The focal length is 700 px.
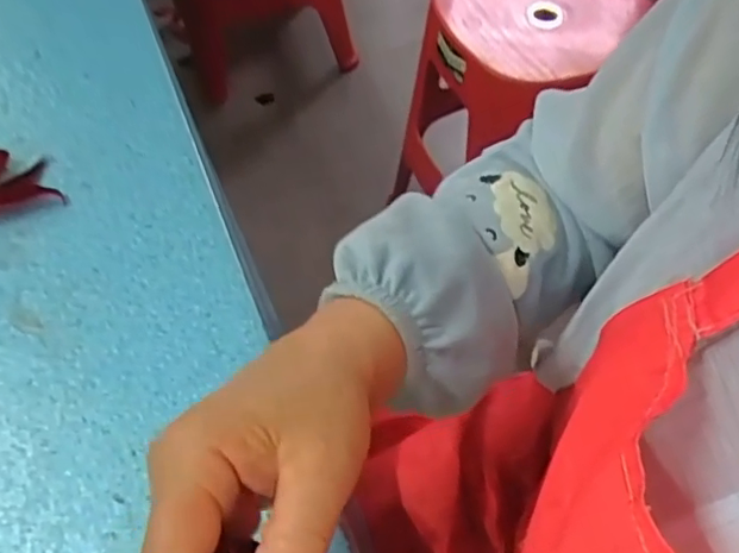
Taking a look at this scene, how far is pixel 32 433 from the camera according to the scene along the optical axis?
0.364m

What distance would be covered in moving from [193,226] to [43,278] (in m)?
0.089

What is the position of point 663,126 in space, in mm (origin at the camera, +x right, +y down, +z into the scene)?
(122, -61, 286)

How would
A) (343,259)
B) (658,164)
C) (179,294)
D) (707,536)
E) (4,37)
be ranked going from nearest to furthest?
1. (707,536)
2. (658,164)
3. (343,259)
4. (179,294)
5. (4,37)

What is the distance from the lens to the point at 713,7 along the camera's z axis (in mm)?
271

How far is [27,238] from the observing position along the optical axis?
0.443 m

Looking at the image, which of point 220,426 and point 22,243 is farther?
point 22,243

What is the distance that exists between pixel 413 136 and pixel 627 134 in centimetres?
94.4

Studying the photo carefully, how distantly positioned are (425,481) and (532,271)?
145 mm

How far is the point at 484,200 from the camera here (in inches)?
13.55

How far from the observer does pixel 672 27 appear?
0.288 m

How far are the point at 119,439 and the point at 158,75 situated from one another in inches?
11.18

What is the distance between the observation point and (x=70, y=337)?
399 millimetres

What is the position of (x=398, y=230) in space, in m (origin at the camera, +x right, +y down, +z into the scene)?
(0.014, -0.020, 0.315)

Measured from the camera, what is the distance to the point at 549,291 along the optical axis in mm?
345

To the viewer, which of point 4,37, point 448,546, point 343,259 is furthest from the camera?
point 4,37

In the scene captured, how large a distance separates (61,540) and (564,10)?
935mm

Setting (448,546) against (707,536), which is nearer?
(707,536)

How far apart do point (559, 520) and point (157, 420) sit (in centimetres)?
21.6

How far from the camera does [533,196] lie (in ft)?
1.144

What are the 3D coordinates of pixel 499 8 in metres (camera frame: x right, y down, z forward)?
(0.206, -0.410, 1.118)

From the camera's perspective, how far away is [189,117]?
1.674 feet

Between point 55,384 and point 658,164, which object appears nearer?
point 658,164
